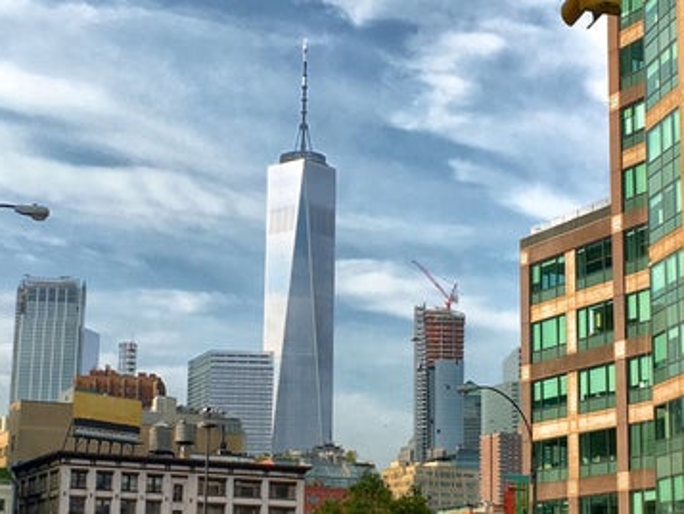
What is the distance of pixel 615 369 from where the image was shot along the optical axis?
68108 mm

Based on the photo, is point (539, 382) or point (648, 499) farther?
point (539, 382)

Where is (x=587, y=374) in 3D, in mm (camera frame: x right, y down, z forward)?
(11645, 5595, 70739)

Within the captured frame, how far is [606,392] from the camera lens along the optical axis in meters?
69.1

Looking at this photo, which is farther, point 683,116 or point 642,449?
point 642,449

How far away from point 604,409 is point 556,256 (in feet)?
29.6

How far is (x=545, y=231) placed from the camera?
3014 inches

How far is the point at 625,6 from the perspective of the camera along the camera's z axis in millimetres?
68293

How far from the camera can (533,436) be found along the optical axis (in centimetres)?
7382

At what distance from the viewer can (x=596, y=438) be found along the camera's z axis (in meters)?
69.3

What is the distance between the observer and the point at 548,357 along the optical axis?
74.4 meters

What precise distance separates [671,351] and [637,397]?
11.9 metres

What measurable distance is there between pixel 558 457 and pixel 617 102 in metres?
17.4

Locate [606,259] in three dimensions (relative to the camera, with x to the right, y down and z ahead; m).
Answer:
(12.43, 0.14, 70.05)

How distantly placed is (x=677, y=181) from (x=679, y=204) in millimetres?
838

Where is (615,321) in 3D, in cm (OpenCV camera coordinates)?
(1256, 294, 6830)

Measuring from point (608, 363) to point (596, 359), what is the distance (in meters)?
0.96

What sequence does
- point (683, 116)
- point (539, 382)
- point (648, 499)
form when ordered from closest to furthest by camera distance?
point (683, 116), point (648, 499), point (539, 382)

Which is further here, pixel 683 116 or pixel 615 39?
pixel 615 39

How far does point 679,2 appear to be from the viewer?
2179 inches

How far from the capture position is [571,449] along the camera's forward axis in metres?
71.2

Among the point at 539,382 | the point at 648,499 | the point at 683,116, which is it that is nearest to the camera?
the point at 683,116

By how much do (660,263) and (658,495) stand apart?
9.34 metres
